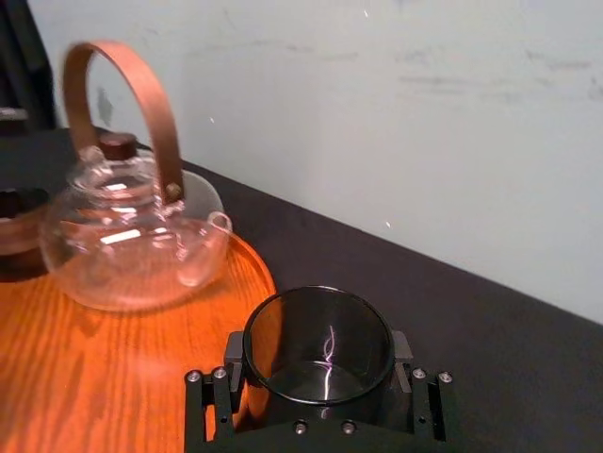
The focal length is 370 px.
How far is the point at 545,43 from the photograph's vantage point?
0.858ft

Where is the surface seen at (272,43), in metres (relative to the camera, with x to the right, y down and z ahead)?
(-0.035, -0.211, 0.414)

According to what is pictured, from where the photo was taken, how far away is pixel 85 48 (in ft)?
0.82

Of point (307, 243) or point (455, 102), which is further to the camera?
point (307, 243)

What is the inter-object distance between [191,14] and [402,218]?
1.249 ft

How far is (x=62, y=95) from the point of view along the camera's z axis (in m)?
0.29

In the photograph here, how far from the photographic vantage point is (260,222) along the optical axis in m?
0.43

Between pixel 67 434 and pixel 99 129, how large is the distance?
72.1 centimetres

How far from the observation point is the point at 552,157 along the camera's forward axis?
283mm

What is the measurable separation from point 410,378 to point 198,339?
16.5cm

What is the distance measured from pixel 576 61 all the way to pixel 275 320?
26.9cm

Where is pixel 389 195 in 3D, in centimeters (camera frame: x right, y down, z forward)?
(8.9, -3.8, 38.6)

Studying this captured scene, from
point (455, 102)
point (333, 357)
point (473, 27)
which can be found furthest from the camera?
point (455, 102)

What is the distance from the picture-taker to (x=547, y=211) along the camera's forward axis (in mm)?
299

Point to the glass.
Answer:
[319,344]

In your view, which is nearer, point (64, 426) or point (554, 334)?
point (64, 426)

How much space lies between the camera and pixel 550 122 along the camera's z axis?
27.6 cm

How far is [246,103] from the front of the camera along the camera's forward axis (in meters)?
0.47
